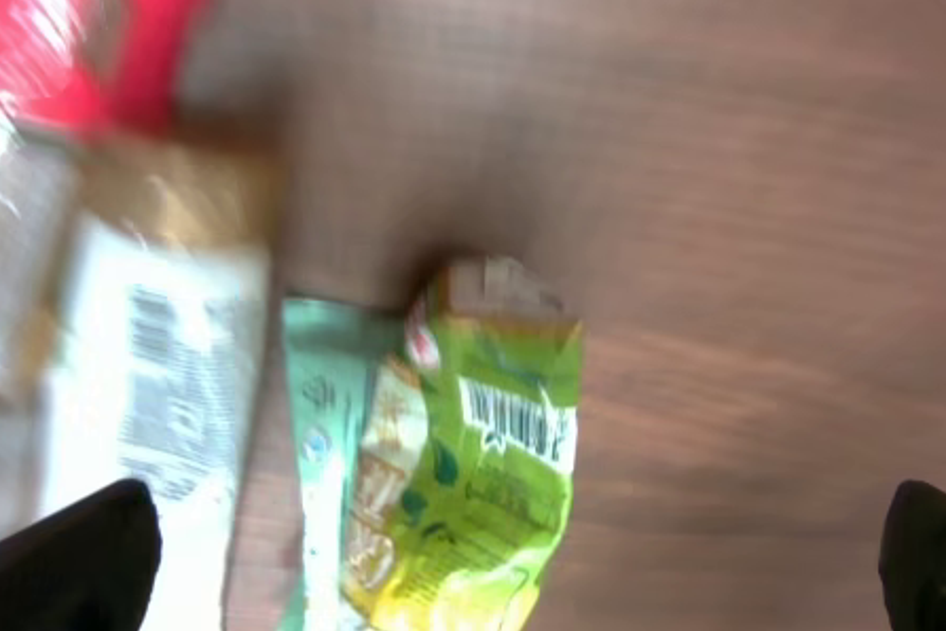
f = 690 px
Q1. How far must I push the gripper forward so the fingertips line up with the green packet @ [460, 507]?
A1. 0.081 m

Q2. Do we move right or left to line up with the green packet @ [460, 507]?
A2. left

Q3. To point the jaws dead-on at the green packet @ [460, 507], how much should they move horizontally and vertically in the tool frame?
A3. left by 0.014 m; down by 0.078 m

